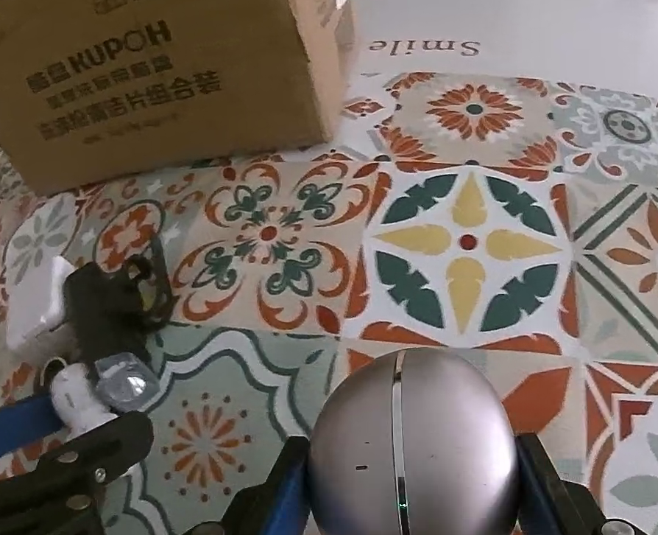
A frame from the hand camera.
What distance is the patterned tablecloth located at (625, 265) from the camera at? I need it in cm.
16.3 cm
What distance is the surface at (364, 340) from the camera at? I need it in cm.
17.0 cm
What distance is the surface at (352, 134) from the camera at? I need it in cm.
24.6 cm
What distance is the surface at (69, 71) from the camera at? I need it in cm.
20.2 cm
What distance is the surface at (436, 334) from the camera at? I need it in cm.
16.5 cm
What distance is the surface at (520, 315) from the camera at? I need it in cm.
16.1 cm
